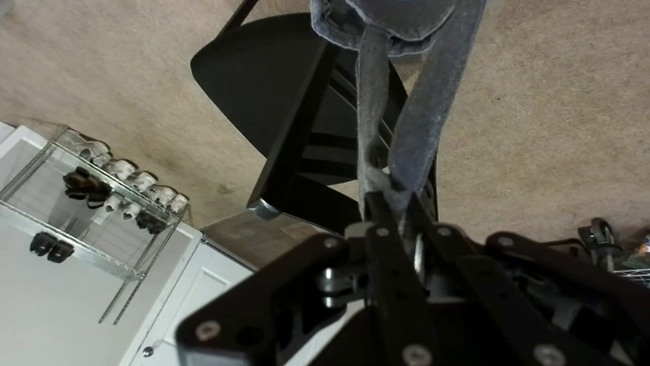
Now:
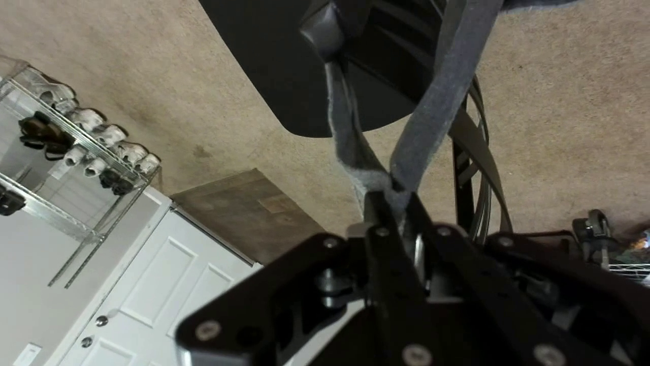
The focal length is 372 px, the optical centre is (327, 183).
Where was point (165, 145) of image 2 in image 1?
[191, 186]
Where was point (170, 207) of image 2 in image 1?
[201, 240]
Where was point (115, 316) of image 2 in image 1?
[159, 346]
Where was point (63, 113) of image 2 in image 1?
[100, 166]
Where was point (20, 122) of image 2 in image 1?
[64, 177]
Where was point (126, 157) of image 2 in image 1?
[157, 200]
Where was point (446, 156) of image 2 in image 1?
[446, 178]
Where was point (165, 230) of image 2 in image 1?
[198, 261]
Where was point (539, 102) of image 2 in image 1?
[522, 127]
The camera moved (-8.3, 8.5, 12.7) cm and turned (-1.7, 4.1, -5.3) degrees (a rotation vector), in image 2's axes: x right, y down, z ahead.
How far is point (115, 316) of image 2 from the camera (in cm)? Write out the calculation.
Match in image 1: (159, 346)
Lens distortion: small
With the camera's turn undone = (159, 346) rotated by (1.7, -4.1, 5.3) degrees = (114, 321)
Parallax in y = 321 - 316 = 5 px, too small to triangulate
Estimated depth: about 250.7 cm
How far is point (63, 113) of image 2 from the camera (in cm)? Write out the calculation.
Match in image 1: (100, 166)
Lens distortion: small
With the camera's turn undone = (100, 166) rotated by (1.7, -4.1, 5.3) degrees = (64, 131)
Parallax in y = 131 - 113 = 18 px
Pixels from centre = 131 - 183 = -52 px
Depth = (focal length * move down - pixels from centre * move ahead) / parallax = (372 * 8.5 - (-52) * 12.7) / 18 = (3162 - (-660.4)) / 18 = 3822.4 / 18 = 212.4 cm
